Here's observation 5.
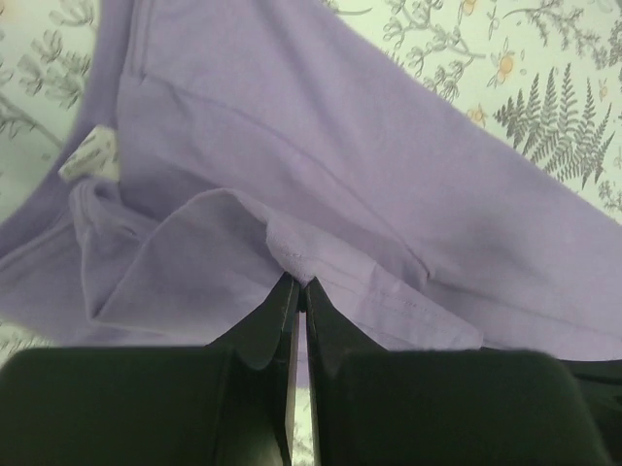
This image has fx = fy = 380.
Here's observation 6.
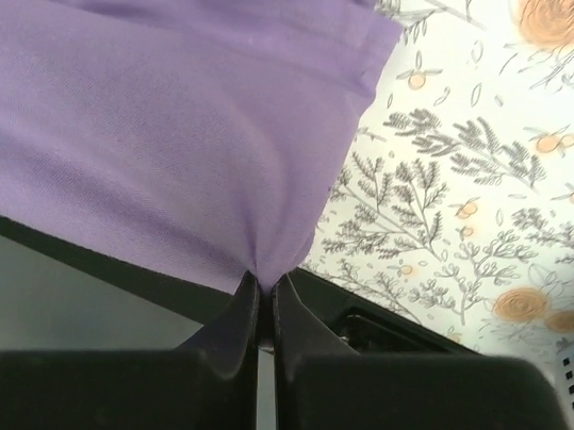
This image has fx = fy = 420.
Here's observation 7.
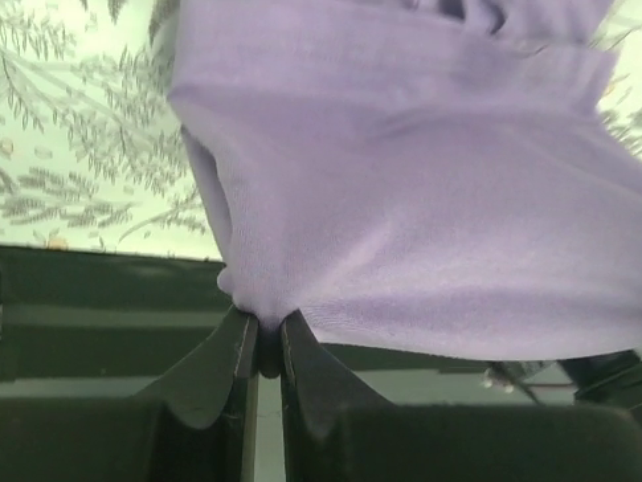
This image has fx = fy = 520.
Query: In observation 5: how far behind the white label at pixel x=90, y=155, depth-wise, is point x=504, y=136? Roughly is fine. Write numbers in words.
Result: Five inches.
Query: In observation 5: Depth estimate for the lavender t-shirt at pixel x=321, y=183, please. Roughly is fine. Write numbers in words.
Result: Nine inches.
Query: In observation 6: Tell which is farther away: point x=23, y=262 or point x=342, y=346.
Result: Point x=23, y=262.
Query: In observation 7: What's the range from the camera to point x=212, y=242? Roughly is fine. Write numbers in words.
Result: Thirteen inches.
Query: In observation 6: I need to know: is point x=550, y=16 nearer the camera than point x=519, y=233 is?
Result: Yes.
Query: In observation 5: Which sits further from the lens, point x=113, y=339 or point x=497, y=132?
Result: Point x=497, y=132.
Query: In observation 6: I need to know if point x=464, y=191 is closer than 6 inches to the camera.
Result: No.
